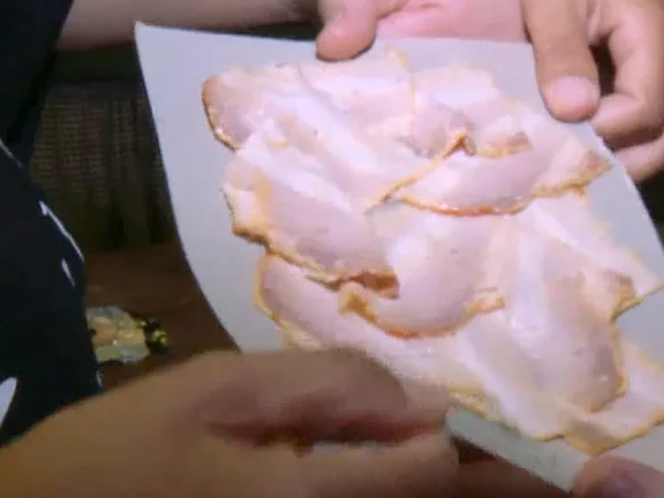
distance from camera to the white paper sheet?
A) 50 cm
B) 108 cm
A) 50 cm
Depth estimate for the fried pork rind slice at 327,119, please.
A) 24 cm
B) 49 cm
B) 49 cm
